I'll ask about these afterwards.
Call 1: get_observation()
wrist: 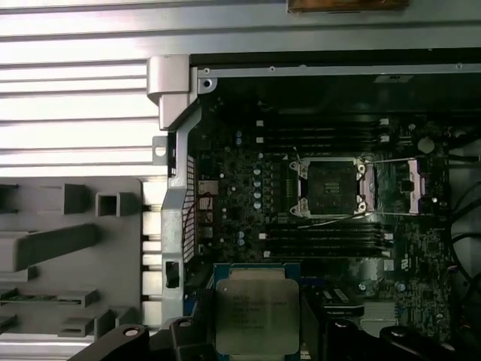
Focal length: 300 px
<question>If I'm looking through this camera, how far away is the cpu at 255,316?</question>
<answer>I'd say 150 mm.</answer>
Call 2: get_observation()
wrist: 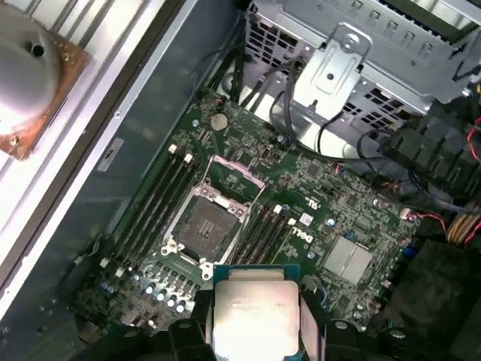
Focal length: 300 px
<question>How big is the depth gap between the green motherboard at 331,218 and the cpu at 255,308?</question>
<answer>Around 198 mm deeper.</answer>
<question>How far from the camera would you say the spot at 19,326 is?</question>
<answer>Looks like 241 mm.</answer>
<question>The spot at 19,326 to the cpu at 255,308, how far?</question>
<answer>About 216 mm, straight-line.</answer>
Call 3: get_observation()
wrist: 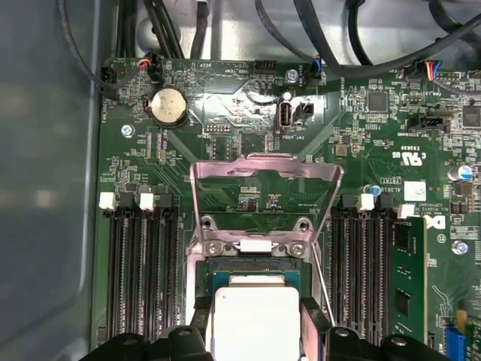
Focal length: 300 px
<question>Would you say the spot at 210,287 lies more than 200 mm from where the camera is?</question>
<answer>no</answer>
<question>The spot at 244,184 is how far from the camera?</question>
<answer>That's 171 mm.</answer>
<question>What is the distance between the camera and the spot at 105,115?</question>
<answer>Its depth is about 171 mm.</answer>
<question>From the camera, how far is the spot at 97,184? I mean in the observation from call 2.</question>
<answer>About 246 mm from the camera.</answer>
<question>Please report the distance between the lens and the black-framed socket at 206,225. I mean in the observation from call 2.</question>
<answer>It's roughly 345 mm from the lens.</answer>
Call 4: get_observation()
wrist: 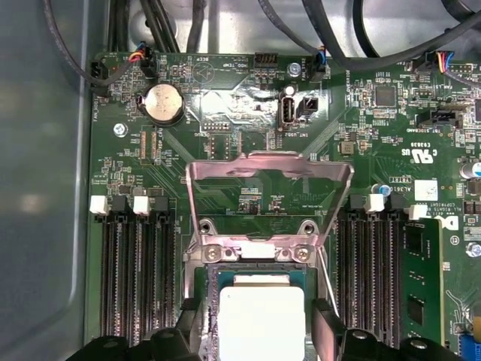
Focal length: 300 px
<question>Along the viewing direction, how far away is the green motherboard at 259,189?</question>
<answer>I'd estimate 161 mm.</answer>
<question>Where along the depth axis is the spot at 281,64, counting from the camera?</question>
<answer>It's 166 mm away.</answer>
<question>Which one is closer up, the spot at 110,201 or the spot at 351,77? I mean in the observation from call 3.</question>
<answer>The spot at 110,201 is closer.</answer>
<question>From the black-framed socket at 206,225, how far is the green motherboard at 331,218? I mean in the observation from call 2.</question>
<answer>Approximately 144 mm.</answer>
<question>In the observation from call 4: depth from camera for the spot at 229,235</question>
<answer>The spot at 229,235 sits about 153 mm away.</answer>
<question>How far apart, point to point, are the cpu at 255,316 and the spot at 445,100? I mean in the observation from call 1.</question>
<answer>Roughly 304 mm in a straight line.</answer>
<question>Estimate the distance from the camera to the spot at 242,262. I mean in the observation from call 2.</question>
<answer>Its depth is about 342 mm.</answer>
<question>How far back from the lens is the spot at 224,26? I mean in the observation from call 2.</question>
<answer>About 316 mm.</answer>
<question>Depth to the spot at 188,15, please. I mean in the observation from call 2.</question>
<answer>206 mm.</answer>
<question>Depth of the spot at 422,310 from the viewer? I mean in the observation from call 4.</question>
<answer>About 139 mm.</answer>
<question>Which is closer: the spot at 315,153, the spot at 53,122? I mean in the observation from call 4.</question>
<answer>The spot at 53,122 is closer to the camera.</answer>
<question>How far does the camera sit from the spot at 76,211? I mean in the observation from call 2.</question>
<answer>The depth is 238 mm.</answer>
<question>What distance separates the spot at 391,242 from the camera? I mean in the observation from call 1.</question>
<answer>351 mm.</answer>
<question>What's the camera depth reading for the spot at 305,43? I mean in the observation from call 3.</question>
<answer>Approximately 191 mm.</answer>
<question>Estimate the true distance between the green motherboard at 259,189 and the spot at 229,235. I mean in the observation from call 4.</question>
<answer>I'd say 29 mm.</answer>
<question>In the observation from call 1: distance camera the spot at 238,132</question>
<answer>Approximately 367 mm.</answer>
